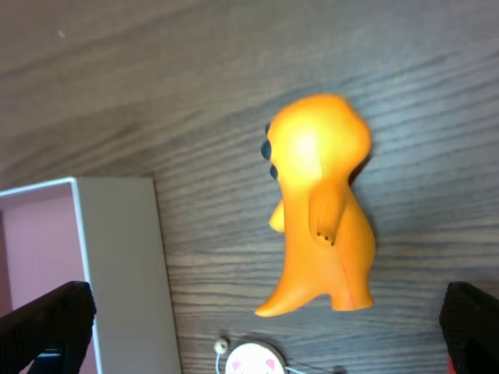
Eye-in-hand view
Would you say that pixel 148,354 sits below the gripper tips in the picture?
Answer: Yes.
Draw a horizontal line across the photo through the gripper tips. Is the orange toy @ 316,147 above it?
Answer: Yes.
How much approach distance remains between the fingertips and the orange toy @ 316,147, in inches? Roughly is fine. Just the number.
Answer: 6
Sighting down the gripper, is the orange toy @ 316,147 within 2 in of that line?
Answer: Yes.
